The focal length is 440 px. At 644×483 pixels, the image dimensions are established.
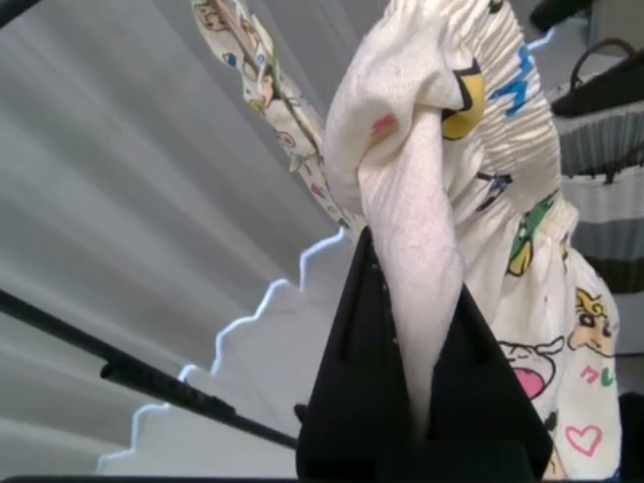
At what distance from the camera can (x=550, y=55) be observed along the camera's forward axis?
170.6 centimetres

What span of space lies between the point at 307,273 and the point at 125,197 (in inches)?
26.39

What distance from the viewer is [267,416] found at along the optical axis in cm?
134.5

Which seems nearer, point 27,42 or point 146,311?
point 27,42

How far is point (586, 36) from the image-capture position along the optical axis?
5.404ft

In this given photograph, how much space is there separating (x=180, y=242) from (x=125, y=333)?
327 millimetres

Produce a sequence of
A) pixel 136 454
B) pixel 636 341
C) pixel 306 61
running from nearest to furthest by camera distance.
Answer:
pixel 636 341, pixel 306 61, pixel 136 454

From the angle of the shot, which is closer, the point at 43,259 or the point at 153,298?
the point at 43,259

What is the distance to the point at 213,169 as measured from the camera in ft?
4.09

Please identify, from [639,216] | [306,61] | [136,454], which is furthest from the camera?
[136,454]

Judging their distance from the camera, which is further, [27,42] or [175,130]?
[175,130]

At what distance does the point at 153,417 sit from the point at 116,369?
1.03 meters

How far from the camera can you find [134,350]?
1.39 metres

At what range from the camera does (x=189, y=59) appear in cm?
107.4

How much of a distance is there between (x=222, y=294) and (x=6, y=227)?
62.2cm

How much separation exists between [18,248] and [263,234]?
642 millimetres

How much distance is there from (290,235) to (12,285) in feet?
2.54

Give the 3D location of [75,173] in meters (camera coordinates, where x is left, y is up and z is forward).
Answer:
(0.571, 0.158, 1.064)

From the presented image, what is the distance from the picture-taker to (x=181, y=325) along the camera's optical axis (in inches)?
57.57

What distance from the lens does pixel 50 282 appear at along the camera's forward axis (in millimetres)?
1155

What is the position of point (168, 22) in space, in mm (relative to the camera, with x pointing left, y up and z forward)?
(344, 496, 1013)

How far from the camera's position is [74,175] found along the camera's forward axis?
1063mm

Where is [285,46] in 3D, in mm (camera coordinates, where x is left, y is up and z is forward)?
(96, 527, 1189)
